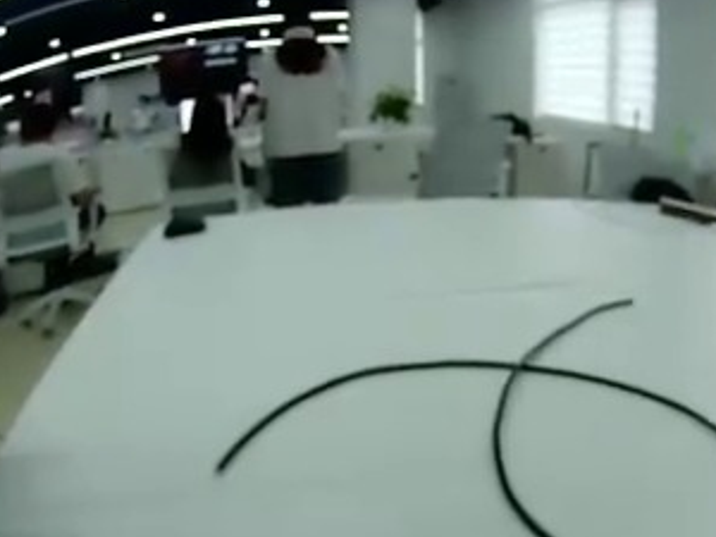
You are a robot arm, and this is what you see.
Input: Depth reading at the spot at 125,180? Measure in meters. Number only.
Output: 4.92
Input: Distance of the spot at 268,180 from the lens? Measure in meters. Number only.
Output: 3.05
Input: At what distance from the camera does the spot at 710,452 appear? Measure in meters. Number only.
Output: 0.34
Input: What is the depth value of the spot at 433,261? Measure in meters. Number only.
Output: 0.81
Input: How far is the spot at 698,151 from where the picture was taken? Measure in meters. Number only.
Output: 2.51
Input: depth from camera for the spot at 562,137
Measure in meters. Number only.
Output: 3.98
